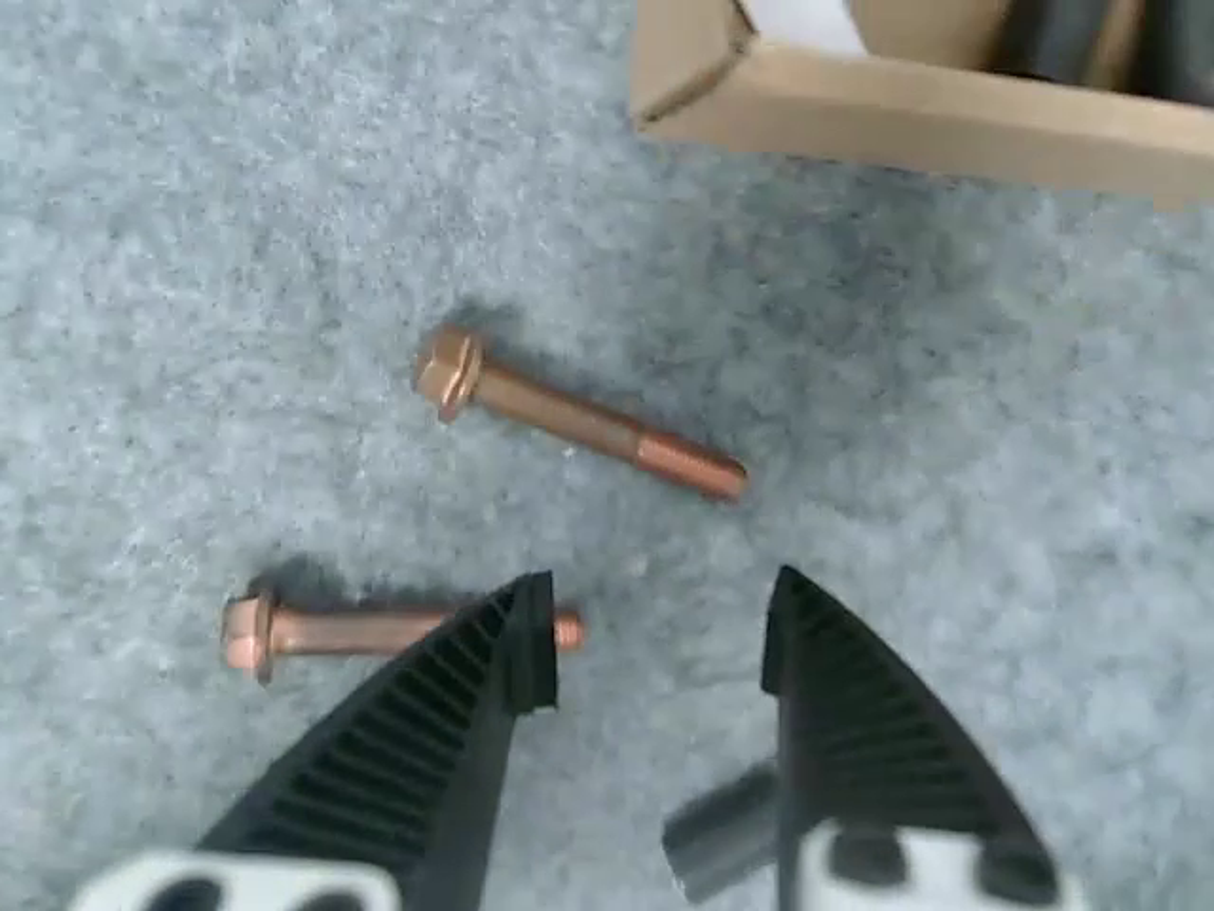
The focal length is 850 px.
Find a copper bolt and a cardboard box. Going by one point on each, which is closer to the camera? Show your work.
Copper bolt: pixel (458, 374), depth ≈ 16.3 cm
Cardboard box: pixel (917, 105), depth ≈ 11.7 cm
Depths: 11.7 < 16.3
Closer to the camera: cardboard box
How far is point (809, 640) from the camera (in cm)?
11.4
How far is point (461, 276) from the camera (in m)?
0.174
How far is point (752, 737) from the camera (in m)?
0.216
